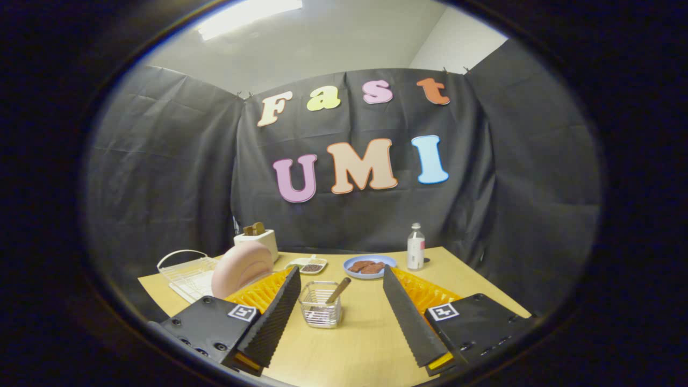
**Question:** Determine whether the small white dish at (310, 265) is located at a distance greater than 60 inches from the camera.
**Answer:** No.

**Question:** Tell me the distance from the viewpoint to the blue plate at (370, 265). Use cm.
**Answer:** Approx. 59.7 centimeters.

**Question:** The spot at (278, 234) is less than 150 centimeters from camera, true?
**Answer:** Yes.

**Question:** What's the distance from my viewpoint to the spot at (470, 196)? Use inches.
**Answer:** Approx. 30.0 inches.

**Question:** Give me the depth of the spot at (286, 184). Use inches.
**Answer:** Approx. 40.2 inches.

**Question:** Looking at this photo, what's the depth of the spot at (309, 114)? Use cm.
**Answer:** Approx. 98.8 centimeters.

